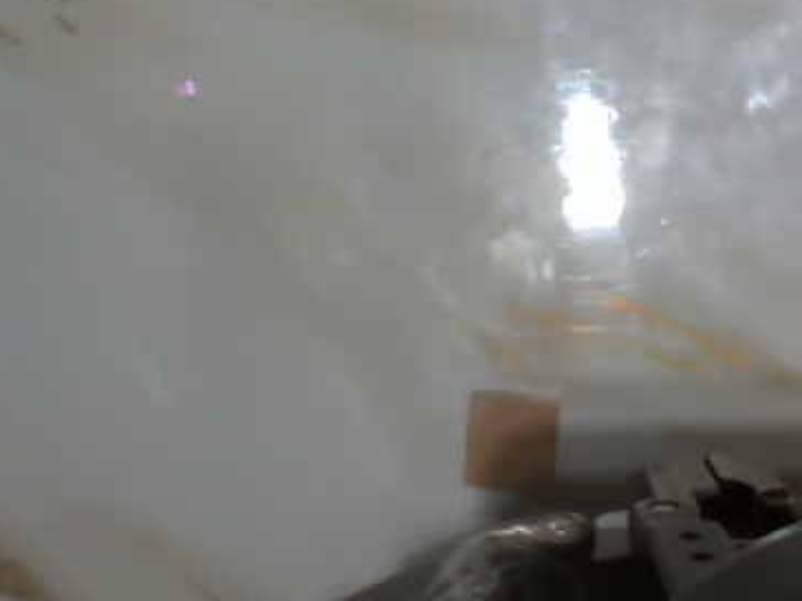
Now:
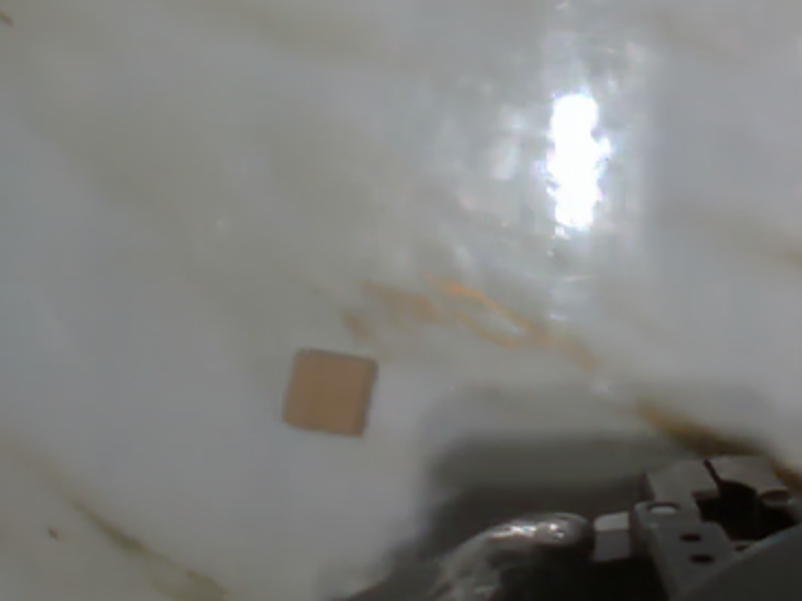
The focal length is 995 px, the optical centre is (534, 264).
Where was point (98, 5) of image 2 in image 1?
[172, 13]
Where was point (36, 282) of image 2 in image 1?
[132, 335]
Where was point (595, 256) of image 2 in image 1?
[767, 248]
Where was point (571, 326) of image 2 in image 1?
[750, 333]
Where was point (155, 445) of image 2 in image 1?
[283, 510]
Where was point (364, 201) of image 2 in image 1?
[494, 208]
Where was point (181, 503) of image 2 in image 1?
[318, 574]
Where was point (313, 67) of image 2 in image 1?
[422, 59]
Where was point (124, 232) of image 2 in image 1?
[226, 269]
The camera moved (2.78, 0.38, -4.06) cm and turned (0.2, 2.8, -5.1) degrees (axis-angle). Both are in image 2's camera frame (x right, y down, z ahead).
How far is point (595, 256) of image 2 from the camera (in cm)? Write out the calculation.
In image 1: (767, 248)
Lens distortion: small
With the camera's turn undone = (767, 248) rotated by (-0.2, -2.8, 5.1) degrees = (717, 270)
Parallax in x = 717 - 595 = 122 px
Pixels from centre = 717 - 534 = 183 px
Depth = (focal length * move right - pixels from centre * move ahead) / parallax = (995 * 2.78 - 183 * (-4.06)) / 122 = (2766.1 - (-742.98)) / 122 = 3509.08 / 122 = 28.8 cm
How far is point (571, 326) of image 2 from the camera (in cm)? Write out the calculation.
In image 1: (750, 333)
Lens distortion: small
With the camera's turn undone = (750, 333) rotated by (-0.2, -2.8, 5.1) degrees = (693, 352)
Parallax in x = 693 - 571 = 122 px
Pixels from centre = 693 - 534 = 159 px
Depth = (focal length * move right - pixels from centre * move ahead) / parallax = (995 * 2.78 - 159 * (-4.06)) / 122 = (2766.1 - (-645.54)) / 122 = 3411.64 / 122 = 28.0 cm
